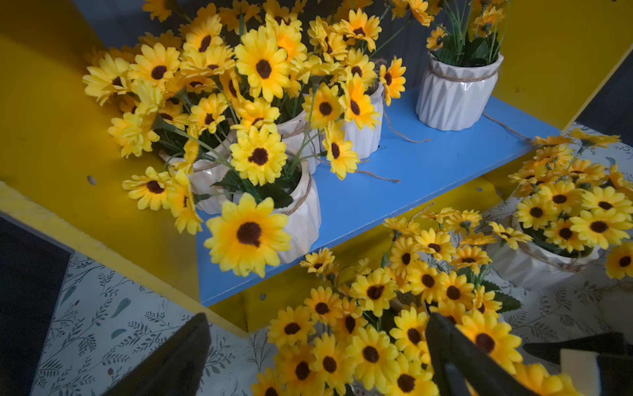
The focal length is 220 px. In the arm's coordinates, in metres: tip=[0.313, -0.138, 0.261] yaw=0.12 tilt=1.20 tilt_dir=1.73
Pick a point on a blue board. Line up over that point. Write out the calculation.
Blue board: pixel (434, 165)
Where the gripper would land: (329, 360)
Gap right in the image ≈ 0.143 m
Gap up in the image ≈ 0.196 m
Image right, in the arm's axes = (cos(yaw), sin(yaw)) = (cos(0.12), sin(0.12)) = (0.993, 0.120)
Image up, in the arm's axes = (-sin(yaw), cos(yaw)) = (-0.120, 0.993)
Move = gap right × image right + gap up × image up = 0.143 × (0.993, 0.120) + 0.196 × (-0.120, 0.993) = (0.118, 0.212) m
Target = tip + move = (0.313, -0.138) + (0.118, 0.212) = (0.431, 0.074) m
Distance to move = √(0.118² + 0.212²) = 0.243 m
Lined up to begin with (within 0.02 m)? 0.243 ≥ 0.02, so no
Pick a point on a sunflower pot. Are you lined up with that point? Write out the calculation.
Sunflower pot: pixel (456, 89)
Where the gripper would land: (329, 360)
Gap right in the image ≈ 0.177 m
Gap up in the image ≈ 0.262 m
Image right, in the arm's axes = (cos(yaw), sin(yaw)) = (cos(0.12), sin(0.12)) = (0.993, 0.120)
Image up, in the arm's axes = (-sin(yaw), cos(yaw)) = (-0.120, 0.993)
Move = gap right × image right + gap up × image up = 0.177 × (0.993, 0.120) + 0.262 × (-0.120, 0.993) = (0.144, 0.281) m
Target = tip + move = (0.313, -0.138) + (0.144, 0.281) = (0.457, 0.143) m
Distance to move = √(0.144² + 0.281²) = 0.316 m
Lined up (within 0.02 m)? 0.316 ≥ 0.02, so no
